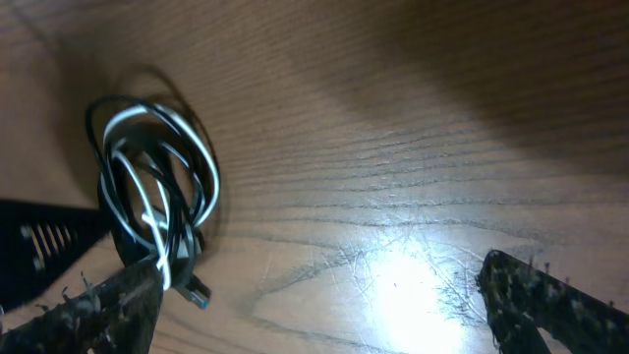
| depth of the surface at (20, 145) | 312 millimeters |
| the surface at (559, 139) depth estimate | 130 millimeters |
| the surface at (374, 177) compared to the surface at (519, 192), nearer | The surface at (519, 192) |
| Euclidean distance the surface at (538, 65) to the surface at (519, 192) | 54 millimeters |
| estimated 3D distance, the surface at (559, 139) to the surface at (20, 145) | 431 millimeters |
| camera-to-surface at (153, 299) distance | 92 millimeters |
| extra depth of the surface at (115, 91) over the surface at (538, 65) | 110 millimeters |
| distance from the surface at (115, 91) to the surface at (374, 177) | 205 millimeters |
